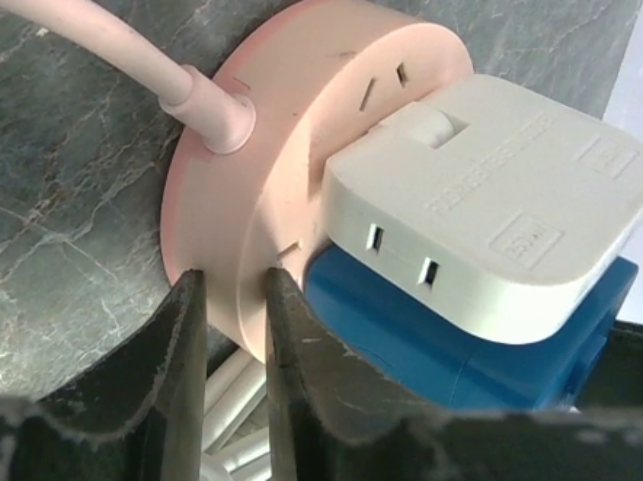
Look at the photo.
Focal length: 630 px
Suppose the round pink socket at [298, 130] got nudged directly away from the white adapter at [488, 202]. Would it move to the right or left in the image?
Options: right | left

left

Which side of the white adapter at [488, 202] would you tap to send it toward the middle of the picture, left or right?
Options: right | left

right

